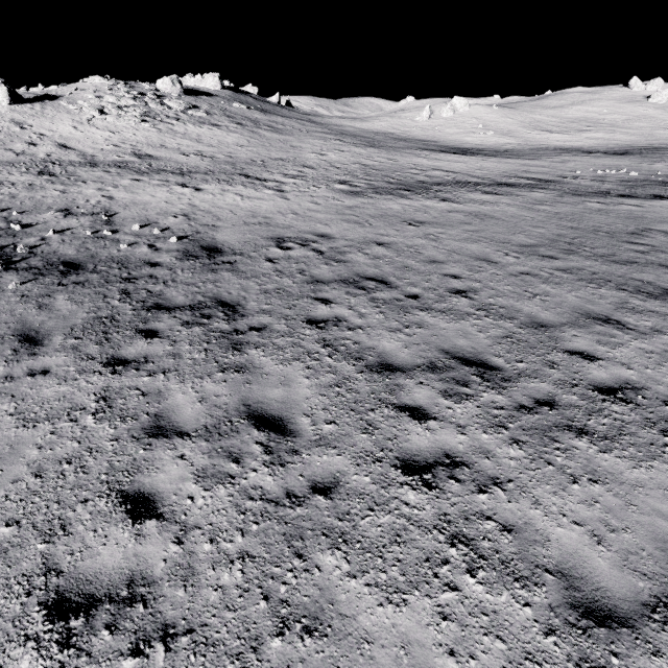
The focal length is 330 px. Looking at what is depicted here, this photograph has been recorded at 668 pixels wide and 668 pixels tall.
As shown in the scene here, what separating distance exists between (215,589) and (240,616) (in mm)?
385

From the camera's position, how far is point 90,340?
23.2ft

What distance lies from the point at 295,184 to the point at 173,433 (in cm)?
1879

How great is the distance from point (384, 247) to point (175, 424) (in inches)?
359

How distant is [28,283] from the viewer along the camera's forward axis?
30.3 feet

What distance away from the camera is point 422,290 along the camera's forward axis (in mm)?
9219

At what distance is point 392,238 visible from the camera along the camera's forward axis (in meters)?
12.8

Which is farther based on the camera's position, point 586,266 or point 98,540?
point 586,266

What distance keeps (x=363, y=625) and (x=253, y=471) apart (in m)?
2.18

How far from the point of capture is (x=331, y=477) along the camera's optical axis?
15.0 feet

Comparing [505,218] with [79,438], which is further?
[505,218]

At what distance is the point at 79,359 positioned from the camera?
6559mm

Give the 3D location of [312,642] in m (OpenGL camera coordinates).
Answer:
(-0.20, -2.92, -3.16)

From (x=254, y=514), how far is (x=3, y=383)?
5414 millimetres

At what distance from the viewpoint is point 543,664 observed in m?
3.06

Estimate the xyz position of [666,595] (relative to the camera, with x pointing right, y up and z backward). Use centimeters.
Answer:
(349, -274, -350)

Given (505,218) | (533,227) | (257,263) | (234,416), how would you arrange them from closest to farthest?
(234,416), (257,263), (533,227), (505,218)

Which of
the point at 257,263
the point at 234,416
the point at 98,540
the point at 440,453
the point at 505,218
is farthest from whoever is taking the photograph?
the point at 505,218

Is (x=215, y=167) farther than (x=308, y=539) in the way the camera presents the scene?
Yes

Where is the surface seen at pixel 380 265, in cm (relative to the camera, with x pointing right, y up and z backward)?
(148, 217, -1062)

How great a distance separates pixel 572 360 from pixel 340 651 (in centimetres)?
646

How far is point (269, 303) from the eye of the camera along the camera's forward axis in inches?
336

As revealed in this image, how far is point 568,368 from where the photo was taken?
6531mm
